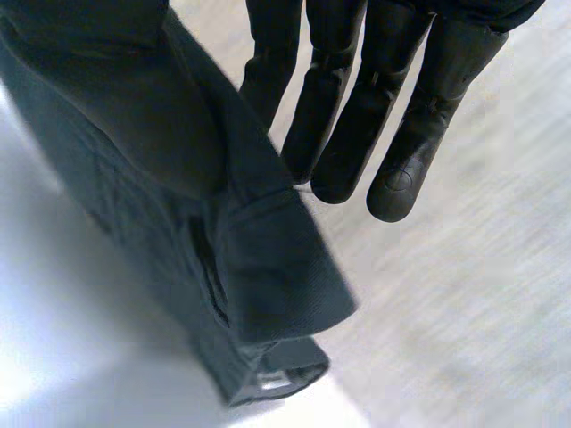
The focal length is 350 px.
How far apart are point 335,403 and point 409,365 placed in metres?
0.123

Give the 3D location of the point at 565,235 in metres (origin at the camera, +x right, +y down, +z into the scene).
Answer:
(0.378, 0.033, 0.465)

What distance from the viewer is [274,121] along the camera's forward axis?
24.56 inches

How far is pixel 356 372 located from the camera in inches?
21.41

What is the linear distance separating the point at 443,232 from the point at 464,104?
19.2 centimetres

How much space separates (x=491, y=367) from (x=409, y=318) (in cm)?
12.2

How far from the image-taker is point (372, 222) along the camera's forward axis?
1.812 feet

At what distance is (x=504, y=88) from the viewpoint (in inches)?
19.74

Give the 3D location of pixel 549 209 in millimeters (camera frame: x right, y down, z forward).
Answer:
(362, -3, 473)

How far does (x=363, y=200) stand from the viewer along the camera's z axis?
1.836ft

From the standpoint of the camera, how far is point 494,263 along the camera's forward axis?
1.609 feet

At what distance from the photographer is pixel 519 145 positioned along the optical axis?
490 mm

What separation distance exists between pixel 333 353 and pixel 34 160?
48.9 centimetres

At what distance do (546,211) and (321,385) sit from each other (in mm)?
399

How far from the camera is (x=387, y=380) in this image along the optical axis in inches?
20.79

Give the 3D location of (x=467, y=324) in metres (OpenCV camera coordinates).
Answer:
(0.263, 0.161, 0.497)

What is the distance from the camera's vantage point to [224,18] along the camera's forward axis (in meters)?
0.671

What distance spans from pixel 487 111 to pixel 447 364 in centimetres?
37.1
